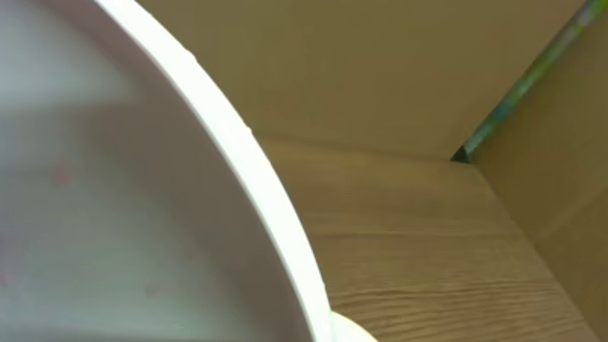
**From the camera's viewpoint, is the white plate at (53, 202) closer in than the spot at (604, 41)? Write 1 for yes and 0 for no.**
1

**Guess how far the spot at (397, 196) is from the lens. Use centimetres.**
around 71.3cm

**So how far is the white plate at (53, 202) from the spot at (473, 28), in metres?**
around 0.668m

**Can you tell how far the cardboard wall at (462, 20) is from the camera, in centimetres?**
around 66.2cm

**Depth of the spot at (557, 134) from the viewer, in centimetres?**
around 74.4cm

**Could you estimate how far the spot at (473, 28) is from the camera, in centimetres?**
around 67.9cm

